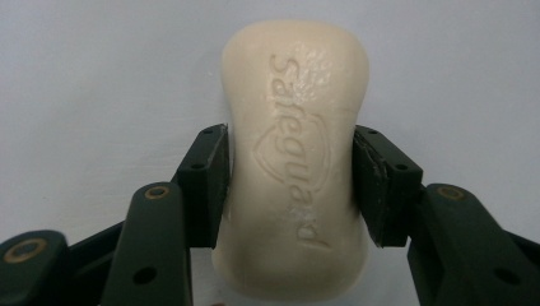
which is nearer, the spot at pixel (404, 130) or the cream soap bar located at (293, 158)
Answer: the cream soap bar located at (293, 158)
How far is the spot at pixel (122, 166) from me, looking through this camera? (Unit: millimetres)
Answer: 109 millimetres
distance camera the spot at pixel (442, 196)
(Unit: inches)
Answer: 2.7 inches
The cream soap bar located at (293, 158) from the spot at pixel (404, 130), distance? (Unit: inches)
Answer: 2.4 inches
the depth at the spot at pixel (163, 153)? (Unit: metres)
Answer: 0.111 metres
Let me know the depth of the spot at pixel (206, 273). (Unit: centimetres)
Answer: 10.6 centimetres
